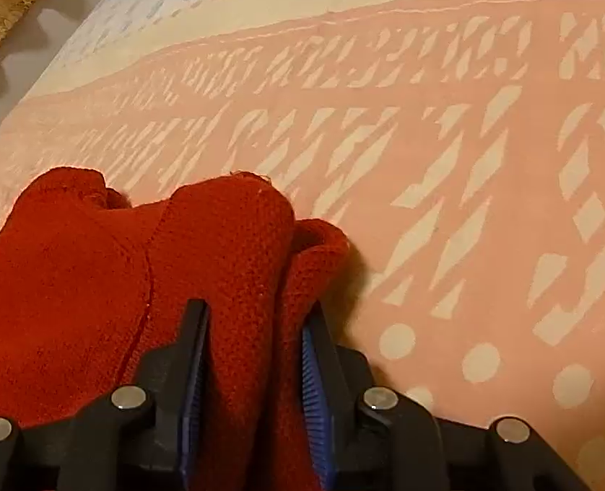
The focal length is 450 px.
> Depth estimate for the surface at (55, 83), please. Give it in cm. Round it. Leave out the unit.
52
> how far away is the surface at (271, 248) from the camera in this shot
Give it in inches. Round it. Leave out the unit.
4
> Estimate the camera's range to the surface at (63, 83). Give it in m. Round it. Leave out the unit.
0.47
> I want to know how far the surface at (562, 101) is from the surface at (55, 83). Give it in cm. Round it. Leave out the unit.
61
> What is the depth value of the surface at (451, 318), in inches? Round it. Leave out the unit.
4
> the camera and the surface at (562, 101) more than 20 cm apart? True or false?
False.
